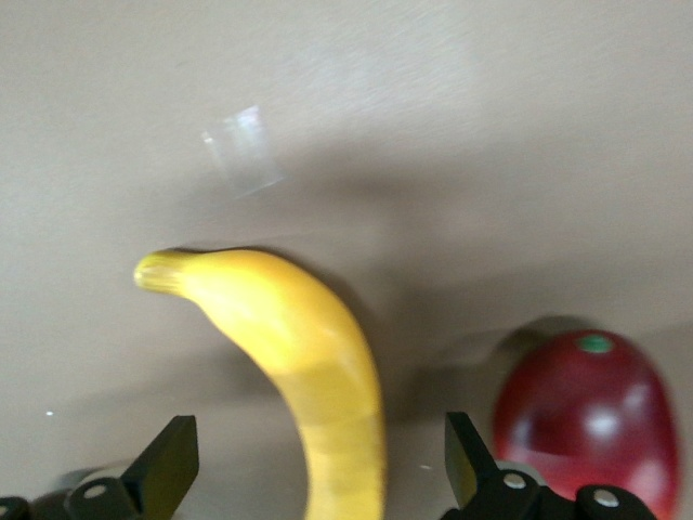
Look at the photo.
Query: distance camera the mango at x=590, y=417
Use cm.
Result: 13.5 centimetres
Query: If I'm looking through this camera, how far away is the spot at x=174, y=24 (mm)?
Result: 150 millimetres
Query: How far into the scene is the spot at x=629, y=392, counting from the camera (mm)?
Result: 136 millimetres
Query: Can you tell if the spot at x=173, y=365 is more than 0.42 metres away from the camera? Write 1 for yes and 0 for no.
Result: 0
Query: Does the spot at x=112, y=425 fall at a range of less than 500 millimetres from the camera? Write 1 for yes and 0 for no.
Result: 1
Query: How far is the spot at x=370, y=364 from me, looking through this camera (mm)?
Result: 165 millimetres
